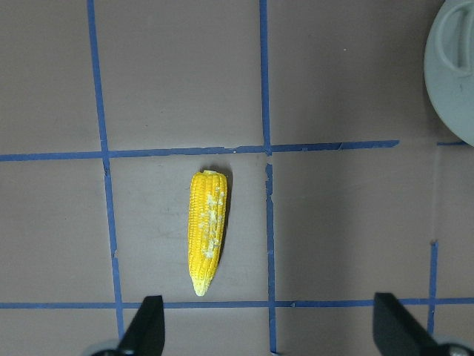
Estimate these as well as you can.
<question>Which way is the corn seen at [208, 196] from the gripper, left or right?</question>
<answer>left</answer>
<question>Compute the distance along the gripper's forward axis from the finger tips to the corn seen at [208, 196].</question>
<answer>29.9 centimeters</answer>
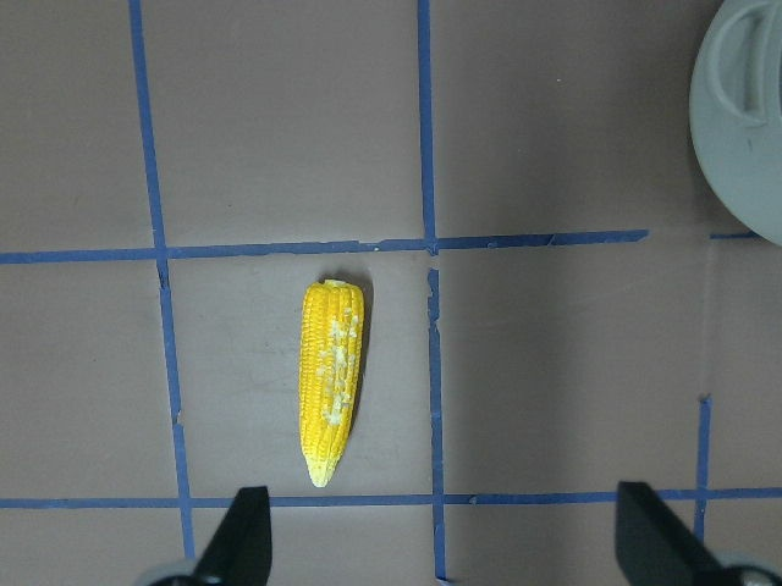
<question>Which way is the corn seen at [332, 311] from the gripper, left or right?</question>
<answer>left</answer>
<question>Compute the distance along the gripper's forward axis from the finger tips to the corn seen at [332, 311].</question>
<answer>29.7 centimeters</answer>
